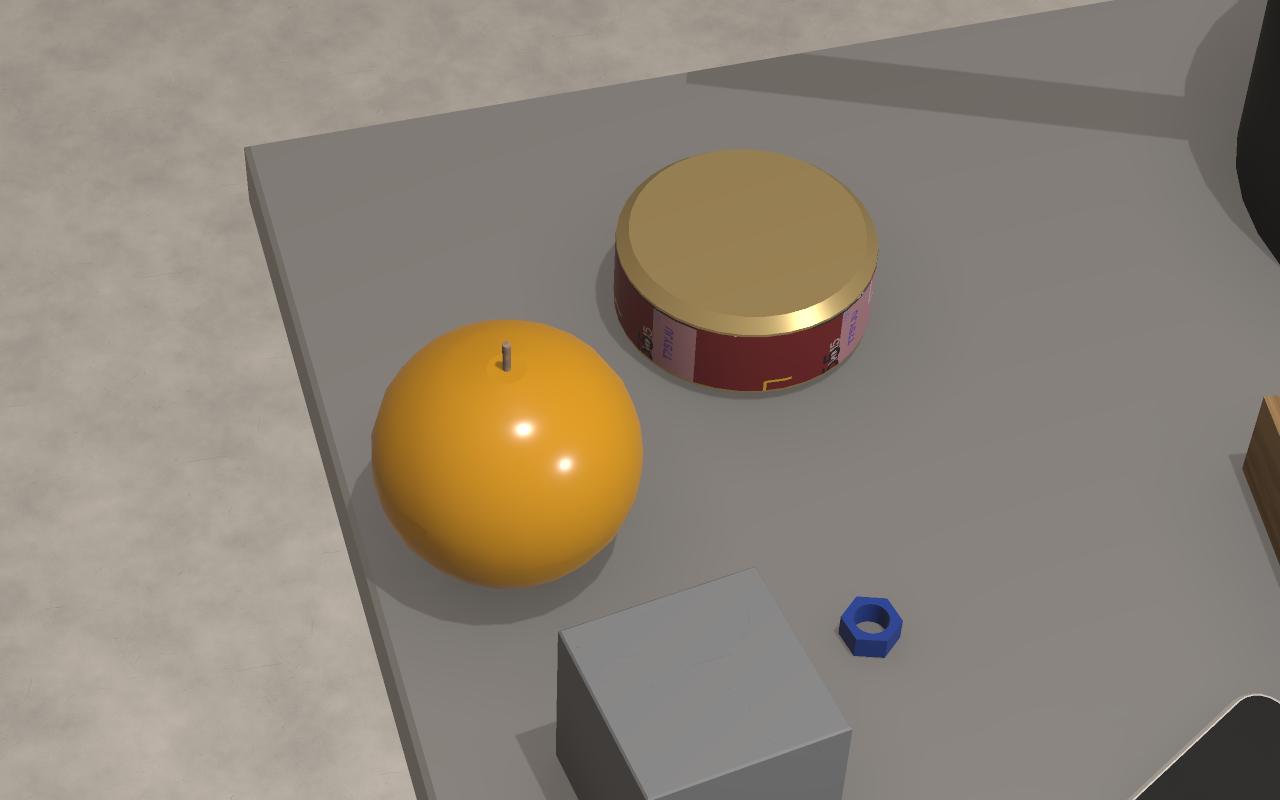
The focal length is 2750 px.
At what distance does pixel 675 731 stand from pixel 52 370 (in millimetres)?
1492

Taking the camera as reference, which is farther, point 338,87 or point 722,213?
point 338,87

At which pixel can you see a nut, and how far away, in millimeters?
(874,614), 822 millimeters

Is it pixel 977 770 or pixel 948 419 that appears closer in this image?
pixel 977 770

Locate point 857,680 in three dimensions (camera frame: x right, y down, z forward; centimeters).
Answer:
(6.4, 8.3, 81.1)

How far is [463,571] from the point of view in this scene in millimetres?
798

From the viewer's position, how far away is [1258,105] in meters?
0.930

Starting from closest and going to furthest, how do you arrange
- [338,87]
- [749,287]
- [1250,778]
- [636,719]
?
[636,719] < [1250,778] < [749,287] < [338,87]

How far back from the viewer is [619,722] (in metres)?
0.725

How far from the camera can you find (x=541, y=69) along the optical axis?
7.844ft

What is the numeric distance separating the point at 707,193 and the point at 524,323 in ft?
0.370

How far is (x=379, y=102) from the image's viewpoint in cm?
235.5

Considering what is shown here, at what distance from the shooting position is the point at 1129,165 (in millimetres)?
964

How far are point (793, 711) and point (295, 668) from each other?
1262mm

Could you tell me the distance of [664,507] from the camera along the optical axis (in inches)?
33.57

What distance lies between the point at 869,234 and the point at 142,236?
1435mm

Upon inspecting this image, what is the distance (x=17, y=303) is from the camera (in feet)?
7.163

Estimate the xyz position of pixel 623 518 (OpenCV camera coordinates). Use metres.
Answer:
(-0.005, 0.035, 0.808)
